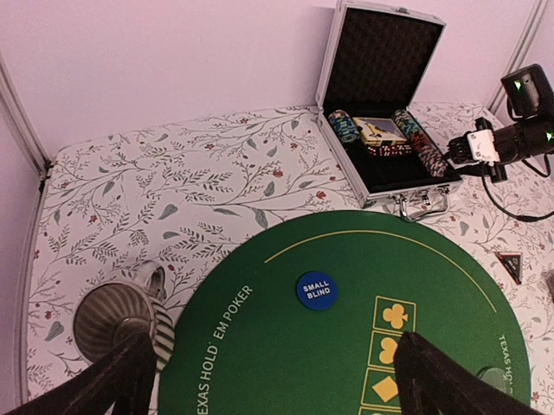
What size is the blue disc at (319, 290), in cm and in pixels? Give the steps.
Real size ≈ 4.9 cm
Opposite edges: (297, 290), (338, 290)
Apparent size = 338 - 297 = 41 px
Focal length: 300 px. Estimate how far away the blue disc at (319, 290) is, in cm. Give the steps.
Distance from the camera = focal length · real size / apparent size = 300 · 4.9 / 41 = 35.9 cm
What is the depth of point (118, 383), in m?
0.067
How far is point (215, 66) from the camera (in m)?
0.455
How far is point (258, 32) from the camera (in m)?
0.425
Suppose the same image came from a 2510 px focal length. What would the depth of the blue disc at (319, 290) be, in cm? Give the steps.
Distance from the camera = focal length · real size / apparent size = 2510 · 4.9 / 41 = 300.0 cm
